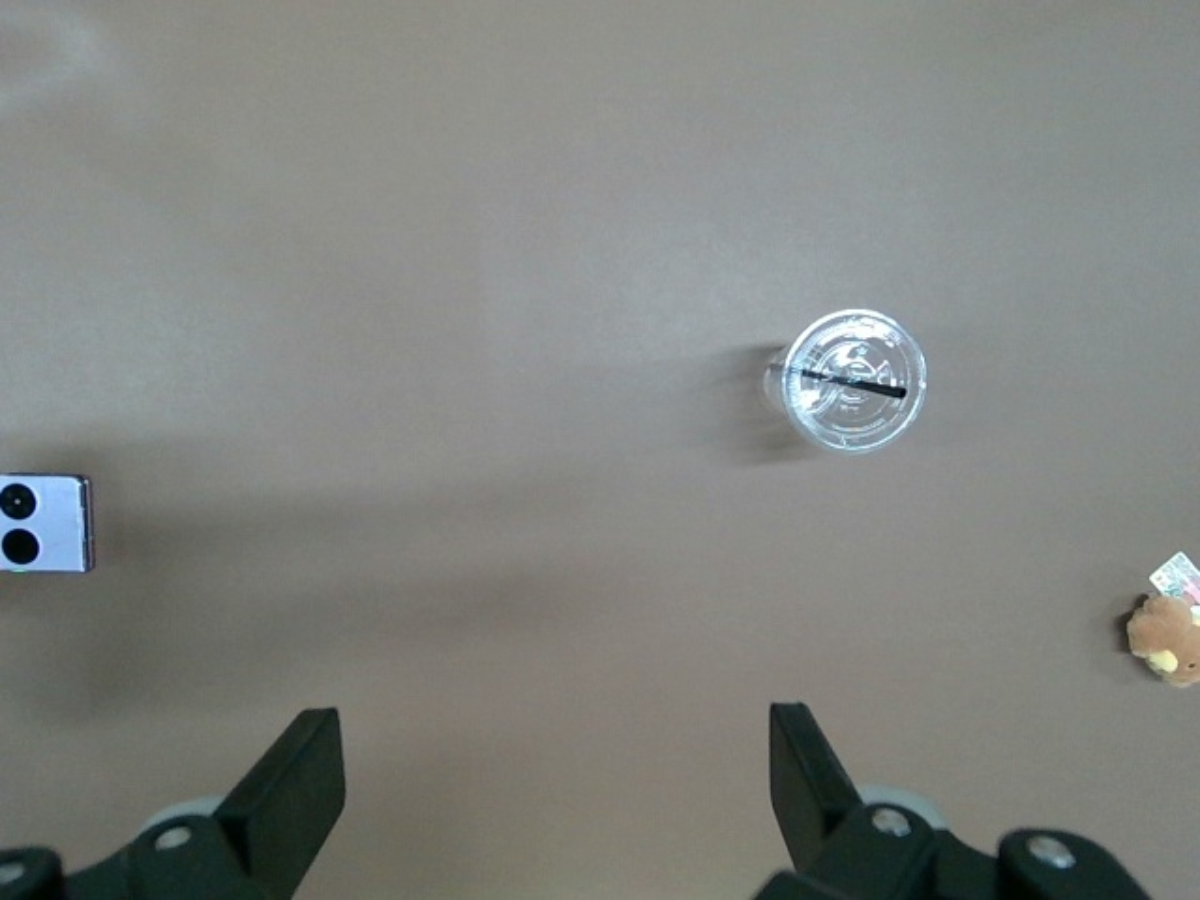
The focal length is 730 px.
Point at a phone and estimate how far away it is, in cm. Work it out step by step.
Pixel: (44, 507)
Endpoints: (46, 475), (46, 570)
Apparent span = 570 - 475 = 95 px
Real span ≈ 8.3 cm
Distance from the camera = focal length * real span / apparent span = 730 * 8.3 / 95 = 63.8 cm
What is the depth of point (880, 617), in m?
0.65
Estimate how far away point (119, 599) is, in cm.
64.5
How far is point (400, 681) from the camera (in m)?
0.66
